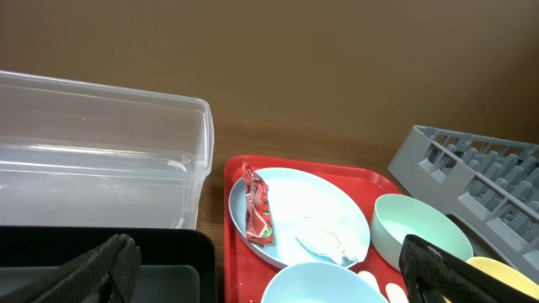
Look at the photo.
Query: The gripper should point straight at the black tray at pixel (168, 251). How far must it move in each in-plane direction, in cm?
Result: Left: 10 centimetres / down: 13 centimetres.
Query: how far is the black tray at pixel (168, 251) in front of gripper along the direction its pointing
I need it in cm.
Result: Approx. 12 centimetres.
